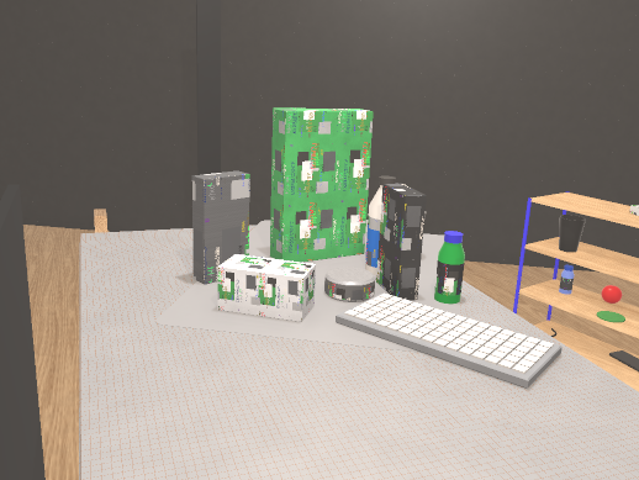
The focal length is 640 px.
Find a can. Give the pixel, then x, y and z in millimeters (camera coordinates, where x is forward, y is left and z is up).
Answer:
(349, 284), at (1045, -49, -72)

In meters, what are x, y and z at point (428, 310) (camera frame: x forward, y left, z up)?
(0.991, -0.169, -0.109)

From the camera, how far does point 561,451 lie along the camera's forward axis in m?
0.675

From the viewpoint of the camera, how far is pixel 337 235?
49.92 inches

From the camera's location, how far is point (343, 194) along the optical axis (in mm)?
1249

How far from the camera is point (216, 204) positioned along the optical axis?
108.5 centimetres

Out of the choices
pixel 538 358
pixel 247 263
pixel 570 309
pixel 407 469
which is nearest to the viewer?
pixel 407 469

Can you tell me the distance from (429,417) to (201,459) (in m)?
0.257

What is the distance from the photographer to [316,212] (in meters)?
1.231

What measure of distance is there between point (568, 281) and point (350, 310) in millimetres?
1476

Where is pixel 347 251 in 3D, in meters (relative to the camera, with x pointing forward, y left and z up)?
(1.290, -0.056, -0.022)

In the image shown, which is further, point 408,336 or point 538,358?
point 408,336

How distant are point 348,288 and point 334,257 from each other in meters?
0.238

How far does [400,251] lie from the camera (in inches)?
41.13

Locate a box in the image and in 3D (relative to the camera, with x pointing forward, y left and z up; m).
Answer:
[401,240], at (1.038, -0.133, 0.000)

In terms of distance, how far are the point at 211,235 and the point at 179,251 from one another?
0.215 meters

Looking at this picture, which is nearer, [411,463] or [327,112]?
[411,463]

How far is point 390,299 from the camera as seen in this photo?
103.0cm

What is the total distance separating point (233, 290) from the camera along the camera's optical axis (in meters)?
0.989
